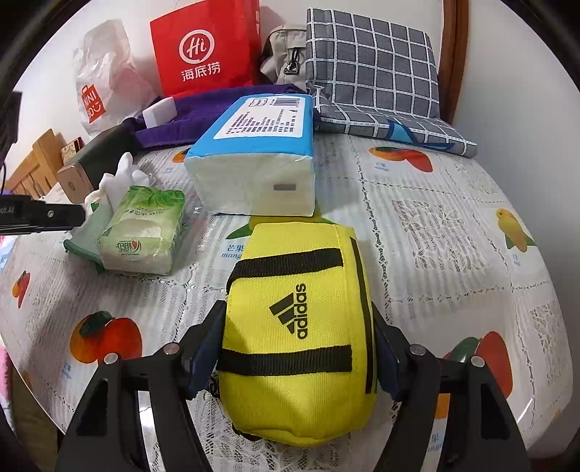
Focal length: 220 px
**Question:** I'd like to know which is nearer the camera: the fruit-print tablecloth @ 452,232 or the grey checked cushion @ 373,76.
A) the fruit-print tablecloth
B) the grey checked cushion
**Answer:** A)

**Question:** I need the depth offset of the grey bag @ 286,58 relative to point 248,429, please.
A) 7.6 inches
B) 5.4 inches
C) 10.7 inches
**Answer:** C)

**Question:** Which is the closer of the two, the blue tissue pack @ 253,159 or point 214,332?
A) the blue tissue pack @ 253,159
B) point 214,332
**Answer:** B)

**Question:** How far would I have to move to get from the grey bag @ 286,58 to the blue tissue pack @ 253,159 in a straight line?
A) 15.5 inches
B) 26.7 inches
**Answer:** A)

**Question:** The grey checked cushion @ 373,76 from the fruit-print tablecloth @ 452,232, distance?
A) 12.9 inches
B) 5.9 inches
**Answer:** A)

